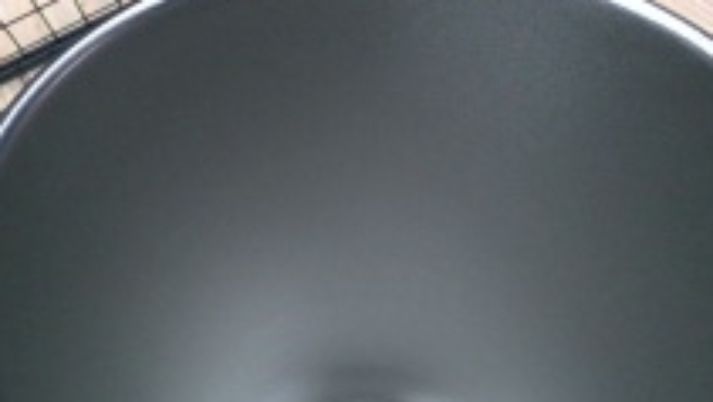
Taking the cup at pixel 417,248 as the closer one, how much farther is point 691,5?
About 139 mm.

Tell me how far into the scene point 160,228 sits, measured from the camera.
87 mm from the camera.

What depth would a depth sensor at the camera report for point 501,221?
The depth is 98 mm.

